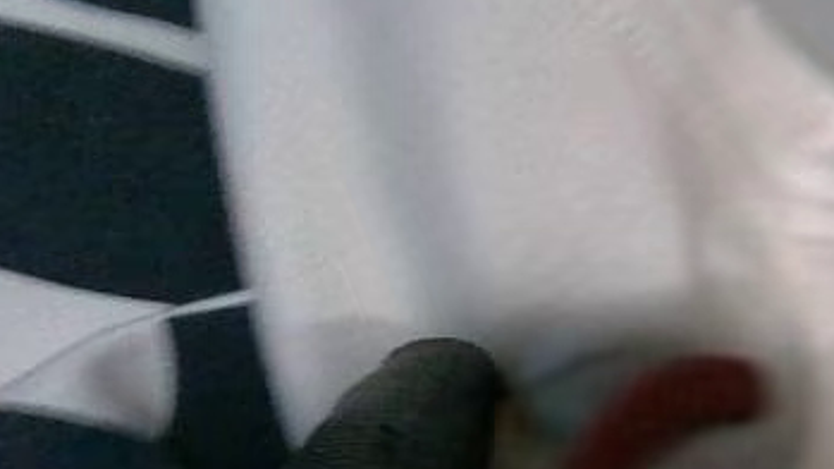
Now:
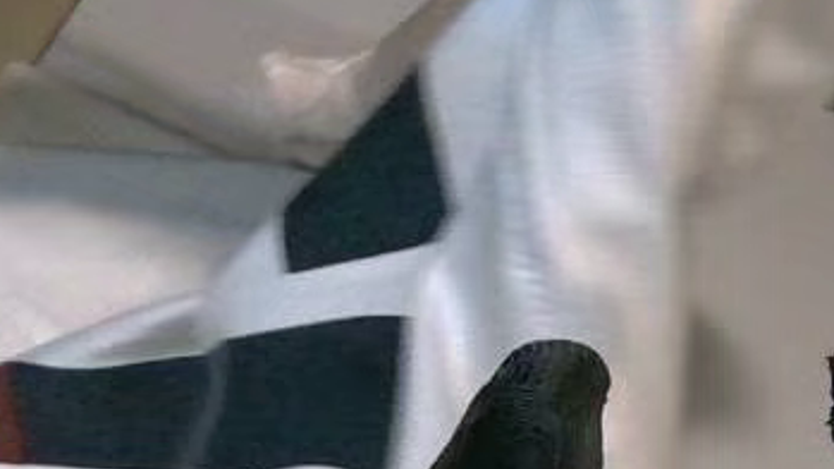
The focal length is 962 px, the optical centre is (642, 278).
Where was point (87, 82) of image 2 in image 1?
out of view
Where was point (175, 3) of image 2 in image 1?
out of view
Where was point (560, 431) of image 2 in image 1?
on the gripper
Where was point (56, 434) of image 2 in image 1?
out of view
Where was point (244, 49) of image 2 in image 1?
out of view
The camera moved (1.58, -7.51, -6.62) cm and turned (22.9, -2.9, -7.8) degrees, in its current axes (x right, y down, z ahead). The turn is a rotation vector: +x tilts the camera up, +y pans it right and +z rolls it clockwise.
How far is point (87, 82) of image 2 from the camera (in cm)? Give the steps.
In image 1: out of view, so can't triangulate
Depth ≈ 29.3 cm
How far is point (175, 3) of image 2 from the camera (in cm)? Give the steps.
In image 1: out of view, so can't triangulate
Depth ≈ 33.8 cm
